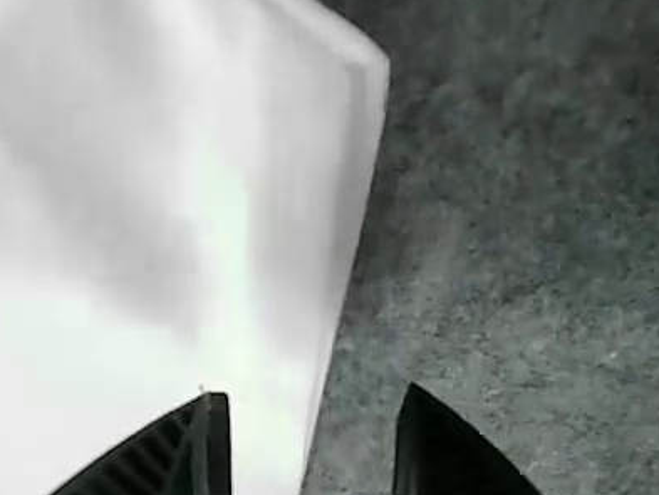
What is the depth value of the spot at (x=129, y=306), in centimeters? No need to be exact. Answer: 14
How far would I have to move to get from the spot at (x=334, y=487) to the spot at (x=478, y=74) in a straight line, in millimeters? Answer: 87
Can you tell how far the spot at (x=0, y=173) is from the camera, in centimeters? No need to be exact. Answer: 13
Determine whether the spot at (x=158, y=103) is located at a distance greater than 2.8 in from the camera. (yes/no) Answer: Yes
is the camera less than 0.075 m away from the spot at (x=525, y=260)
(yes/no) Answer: No
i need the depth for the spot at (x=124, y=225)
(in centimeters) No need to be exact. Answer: 13
